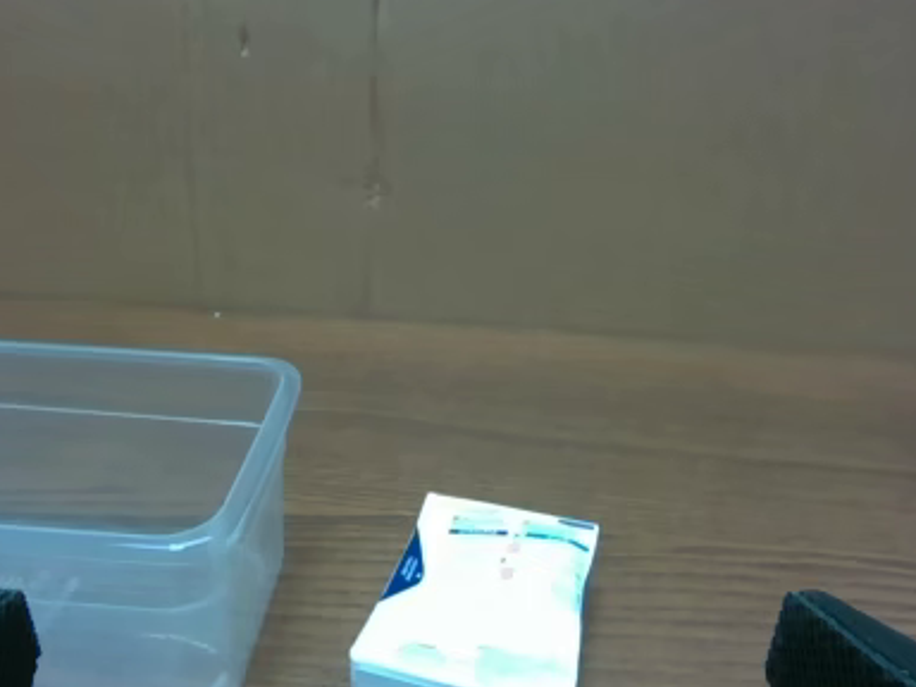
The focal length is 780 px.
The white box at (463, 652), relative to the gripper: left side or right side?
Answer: The white box? right.
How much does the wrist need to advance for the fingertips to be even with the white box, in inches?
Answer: 5.5 inches along the approach axis.
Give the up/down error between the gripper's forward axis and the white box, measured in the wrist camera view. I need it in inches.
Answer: Nudge it 5.7 inches down.
